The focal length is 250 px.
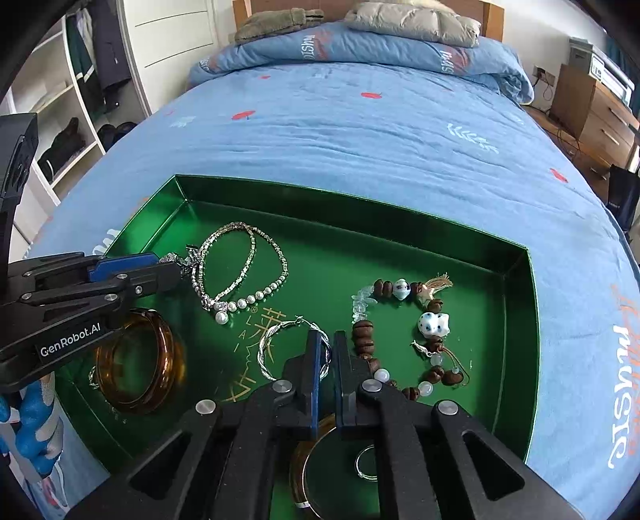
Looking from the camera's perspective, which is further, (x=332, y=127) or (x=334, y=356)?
(x=332, y=127)

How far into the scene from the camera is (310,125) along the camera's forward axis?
302 mm

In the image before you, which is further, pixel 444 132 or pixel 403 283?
pixel 444 132

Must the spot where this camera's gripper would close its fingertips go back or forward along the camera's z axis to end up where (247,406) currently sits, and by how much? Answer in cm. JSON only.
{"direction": "back", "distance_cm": 6.3}

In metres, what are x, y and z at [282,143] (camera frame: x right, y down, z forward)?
(-0.054, -0.160, 0.273)

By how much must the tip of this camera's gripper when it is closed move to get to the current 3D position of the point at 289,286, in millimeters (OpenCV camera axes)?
(-24, -28, 22)

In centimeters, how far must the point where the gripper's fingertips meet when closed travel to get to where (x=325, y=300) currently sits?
2.6

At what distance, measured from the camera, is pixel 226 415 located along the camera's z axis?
0.215ft

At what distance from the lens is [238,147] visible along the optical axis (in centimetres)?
27.6

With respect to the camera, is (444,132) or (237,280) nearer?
(237,280)

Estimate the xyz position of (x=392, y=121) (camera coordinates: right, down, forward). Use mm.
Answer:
(99, -225, 309)

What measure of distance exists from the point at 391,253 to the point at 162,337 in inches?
6.10

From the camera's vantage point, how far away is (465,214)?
0.621 feet

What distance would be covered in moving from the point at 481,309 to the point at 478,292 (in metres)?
0.012

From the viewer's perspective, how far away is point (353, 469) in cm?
9.1

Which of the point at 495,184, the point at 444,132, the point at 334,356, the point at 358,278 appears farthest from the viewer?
the point at 444,132

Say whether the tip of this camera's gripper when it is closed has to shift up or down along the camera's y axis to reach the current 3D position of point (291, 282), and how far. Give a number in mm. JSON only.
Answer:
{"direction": "up", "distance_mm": 31}

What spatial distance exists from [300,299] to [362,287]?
3.8 centimetres

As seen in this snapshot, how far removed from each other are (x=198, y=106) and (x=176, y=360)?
638mm

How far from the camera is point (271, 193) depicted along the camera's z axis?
0.170 m

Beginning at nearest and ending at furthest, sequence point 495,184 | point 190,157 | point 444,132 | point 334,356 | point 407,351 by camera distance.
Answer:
point 334,356 → point 407,351 → point 495,184 → point 190,157 → point 444,132

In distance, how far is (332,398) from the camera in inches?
4.54

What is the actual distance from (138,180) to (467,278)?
0.416 m

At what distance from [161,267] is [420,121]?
1.282 feet

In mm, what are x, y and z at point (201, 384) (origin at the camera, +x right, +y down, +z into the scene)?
(-72, 64, 118)

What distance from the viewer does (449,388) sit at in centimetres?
11.2

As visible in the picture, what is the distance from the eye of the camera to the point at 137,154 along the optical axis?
33.9 cm
